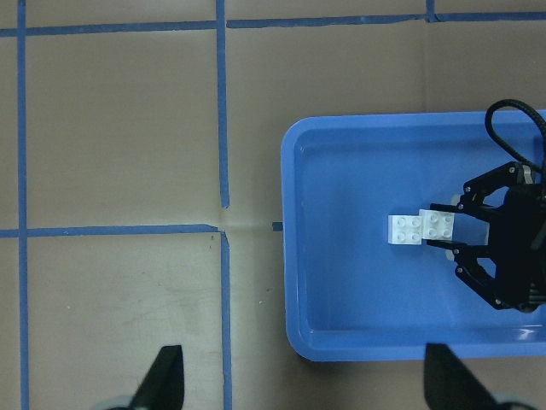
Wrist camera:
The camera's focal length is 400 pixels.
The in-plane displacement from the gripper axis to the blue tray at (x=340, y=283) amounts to 6.1 cm right and 6.4 cm down.
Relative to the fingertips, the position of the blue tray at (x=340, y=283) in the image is higher.
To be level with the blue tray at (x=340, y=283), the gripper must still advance 29.3 cm.
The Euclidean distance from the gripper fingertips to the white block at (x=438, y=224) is 32.7 cm.
